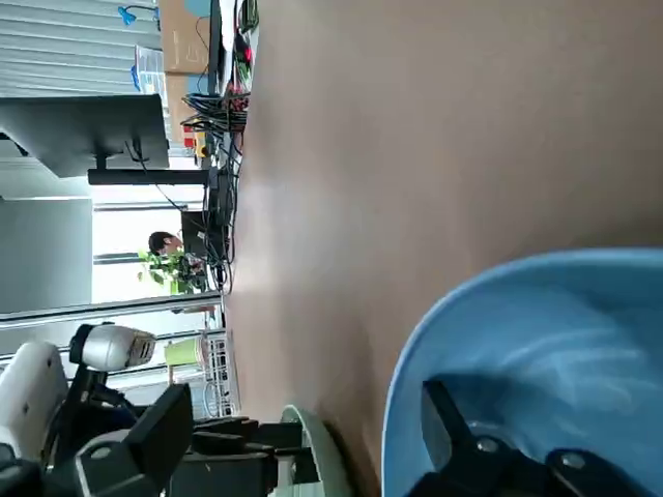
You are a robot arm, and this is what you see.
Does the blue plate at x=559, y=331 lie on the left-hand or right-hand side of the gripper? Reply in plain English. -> Relative to my fingers, the blue plate at x=559, y=331 is on my right.
